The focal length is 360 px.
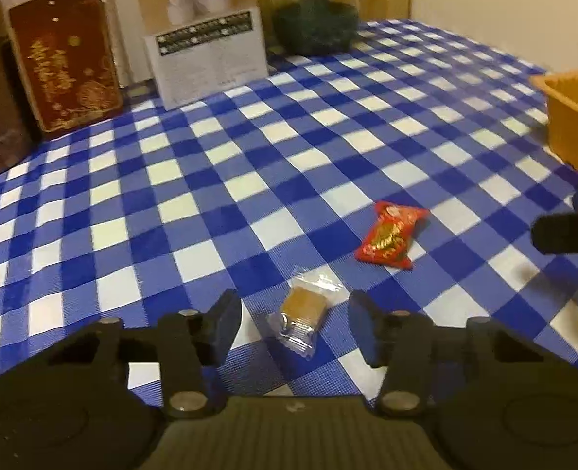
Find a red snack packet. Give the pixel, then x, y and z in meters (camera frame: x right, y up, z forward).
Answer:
(390, 234), at (0.058, 0.000, 0.203)

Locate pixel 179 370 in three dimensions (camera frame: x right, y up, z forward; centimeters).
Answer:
(-2.4, -3.0, 7.3)

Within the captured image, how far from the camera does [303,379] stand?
0.535ft

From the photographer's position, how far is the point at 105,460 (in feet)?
0.144

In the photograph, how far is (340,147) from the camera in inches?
11.62

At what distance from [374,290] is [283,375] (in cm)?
6.9

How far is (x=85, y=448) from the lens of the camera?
0.148ft

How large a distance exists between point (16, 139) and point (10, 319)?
24.4cm

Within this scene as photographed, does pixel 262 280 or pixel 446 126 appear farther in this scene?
pixel 446 126

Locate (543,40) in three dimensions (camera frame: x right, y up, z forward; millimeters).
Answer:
(397, 293, 397)

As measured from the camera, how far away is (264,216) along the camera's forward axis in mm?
245

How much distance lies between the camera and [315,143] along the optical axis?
30.3 cm

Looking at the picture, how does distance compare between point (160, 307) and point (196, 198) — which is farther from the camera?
point (196, 198)

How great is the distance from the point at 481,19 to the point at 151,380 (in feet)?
2.218

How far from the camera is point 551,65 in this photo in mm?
408

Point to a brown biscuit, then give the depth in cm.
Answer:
(305, 315), 17.9 cm

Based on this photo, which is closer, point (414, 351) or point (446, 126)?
point (414, 351)

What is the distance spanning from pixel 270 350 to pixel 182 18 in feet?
1.091

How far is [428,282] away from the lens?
195 mm
